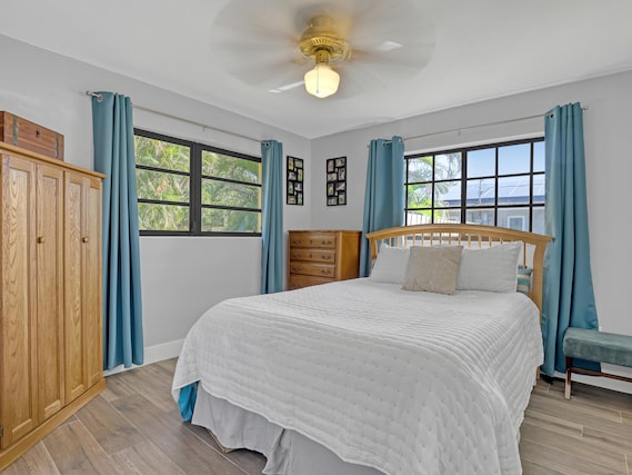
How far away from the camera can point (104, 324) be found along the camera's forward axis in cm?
273

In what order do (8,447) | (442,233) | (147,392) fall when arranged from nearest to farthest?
1. (8,447)
2. (147,392)
3. (442,233)

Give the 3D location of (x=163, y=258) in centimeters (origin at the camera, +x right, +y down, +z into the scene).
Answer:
(-139, 19, 321)

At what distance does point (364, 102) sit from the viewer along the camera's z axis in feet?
11.2

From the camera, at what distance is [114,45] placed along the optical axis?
241 centimetres

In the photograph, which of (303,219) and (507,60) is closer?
(507,60)

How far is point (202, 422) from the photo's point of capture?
1.99 meters

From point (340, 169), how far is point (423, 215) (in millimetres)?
1189

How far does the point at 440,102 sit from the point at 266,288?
264 centimetres

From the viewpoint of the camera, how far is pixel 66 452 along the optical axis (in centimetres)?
183

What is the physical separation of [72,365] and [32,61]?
208 cm

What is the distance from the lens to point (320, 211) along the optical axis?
4.62 m

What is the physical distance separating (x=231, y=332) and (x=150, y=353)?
1.73m

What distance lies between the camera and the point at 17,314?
1.81 metres

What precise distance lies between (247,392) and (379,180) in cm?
275

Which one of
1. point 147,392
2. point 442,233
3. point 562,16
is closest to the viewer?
point 562,16

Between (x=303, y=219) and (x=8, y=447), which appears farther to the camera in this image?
(x=303, y=219)

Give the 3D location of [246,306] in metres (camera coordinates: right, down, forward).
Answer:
(-0.39, 0.39, 1.97)

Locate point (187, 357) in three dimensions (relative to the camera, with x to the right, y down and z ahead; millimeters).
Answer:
(-731, 680, 1996)

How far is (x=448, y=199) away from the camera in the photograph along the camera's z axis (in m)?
3.68

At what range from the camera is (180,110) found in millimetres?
3289

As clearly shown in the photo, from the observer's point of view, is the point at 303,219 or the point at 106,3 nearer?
the point at 106,3

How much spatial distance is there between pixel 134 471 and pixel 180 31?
8.14ft
